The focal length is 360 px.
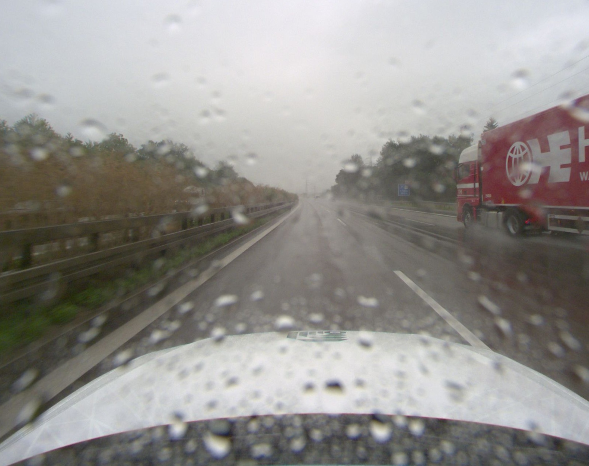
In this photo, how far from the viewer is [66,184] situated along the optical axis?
617cm

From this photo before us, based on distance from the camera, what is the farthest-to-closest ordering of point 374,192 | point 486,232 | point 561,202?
point 374,192 > point 486,232 > point 561,202

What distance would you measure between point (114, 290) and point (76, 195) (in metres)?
2.27

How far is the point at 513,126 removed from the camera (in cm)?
1192

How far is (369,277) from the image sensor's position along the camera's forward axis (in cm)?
673

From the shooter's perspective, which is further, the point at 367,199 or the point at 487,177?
the point at 367,199

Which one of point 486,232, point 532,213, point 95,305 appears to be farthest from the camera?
point 486,232

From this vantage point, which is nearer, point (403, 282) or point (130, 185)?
point (403, 282)

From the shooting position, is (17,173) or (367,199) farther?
(367,199)

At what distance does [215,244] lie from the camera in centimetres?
1044

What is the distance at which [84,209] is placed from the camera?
668cm

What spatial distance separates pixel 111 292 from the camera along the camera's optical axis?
17.4 ft

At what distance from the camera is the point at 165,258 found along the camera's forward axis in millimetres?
8059

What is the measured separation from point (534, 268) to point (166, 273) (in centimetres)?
1064

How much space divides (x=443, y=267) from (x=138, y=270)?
611 centimetres

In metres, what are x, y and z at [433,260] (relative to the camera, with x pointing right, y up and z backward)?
(3.24, -0.60, -8.36)

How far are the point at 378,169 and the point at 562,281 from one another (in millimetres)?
53903

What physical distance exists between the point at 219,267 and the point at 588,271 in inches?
350

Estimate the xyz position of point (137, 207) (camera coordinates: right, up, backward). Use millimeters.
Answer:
(-3291, 552, -7780)

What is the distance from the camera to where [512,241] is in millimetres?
10012

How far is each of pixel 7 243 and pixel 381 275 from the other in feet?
18.1

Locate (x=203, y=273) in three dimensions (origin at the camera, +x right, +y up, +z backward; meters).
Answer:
(-1.81, -0.78, -7.47)

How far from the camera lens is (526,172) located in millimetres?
11296
